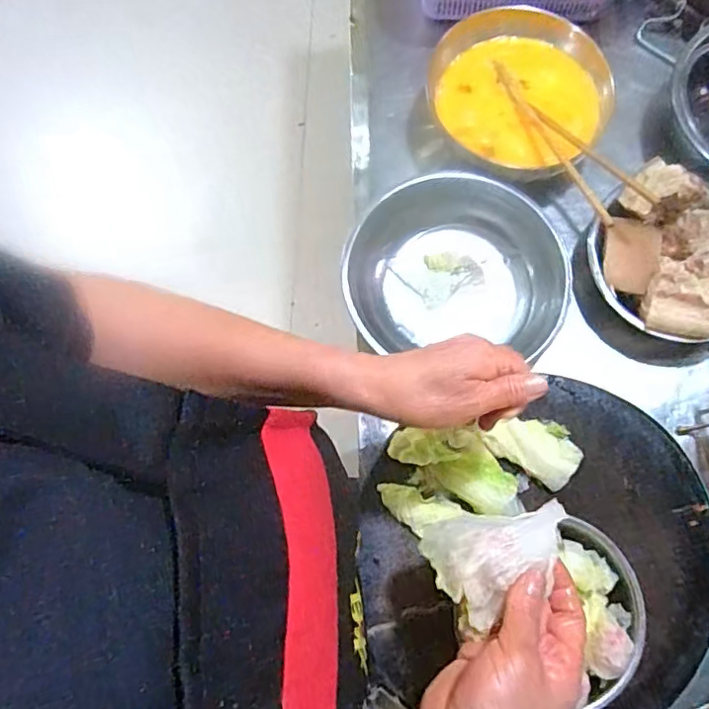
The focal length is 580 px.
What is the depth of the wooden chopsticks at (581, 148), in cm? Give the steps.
Endpoints: (497, 76), (652, 209)
True size ≈ 20.7 cm
Size in pixels = √((652 − 497)² + (209 − 76)²) = 204 px
Depth = focal length × true size / size in pixels = 580 × 20.7 / 204 = 58.9 cm
